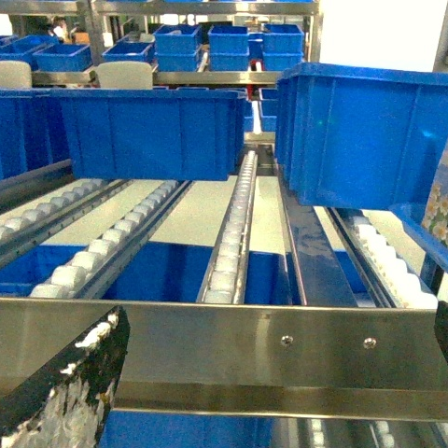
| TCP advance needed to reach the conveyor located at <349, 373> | 97 mm |
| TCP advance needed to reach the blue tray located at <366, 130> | 375 mm |
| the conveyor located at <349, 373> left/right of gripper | right |
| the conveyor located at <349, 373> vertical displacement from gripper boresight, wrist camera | 147 mm down |
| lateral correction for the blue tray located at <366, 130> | right |
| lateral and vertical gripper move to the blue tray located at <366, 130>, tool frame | 129 mm right / 55 mm down |
